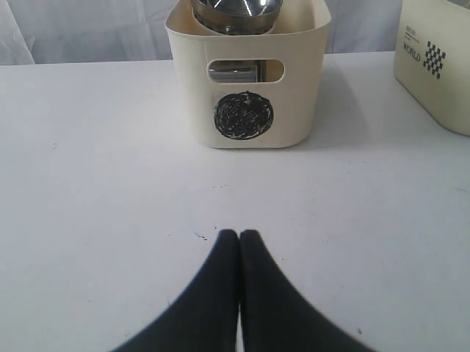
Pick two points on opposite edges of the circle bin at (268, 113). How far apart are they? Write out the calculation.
Actual size: about 15.7 cm
Edges: (177, 74), (320, 74)
Apparent size = 320 - 177 = 143 px
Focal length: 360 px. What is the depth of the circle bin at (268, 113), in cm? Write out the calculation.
Distance = focal length * actual size / apparent size = 360 * 15.7 / 143 = 39.5 cm
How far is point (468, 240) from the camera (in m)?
0.317
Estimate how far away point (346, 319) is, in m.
0.260
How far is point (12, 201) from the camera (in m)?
0.380
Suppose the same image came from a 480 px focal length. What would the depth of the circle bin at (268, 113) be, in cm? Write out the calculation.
Distance = focal length * actual size / apparent size = 480 * 15.7 / 143 = 52.7 cm
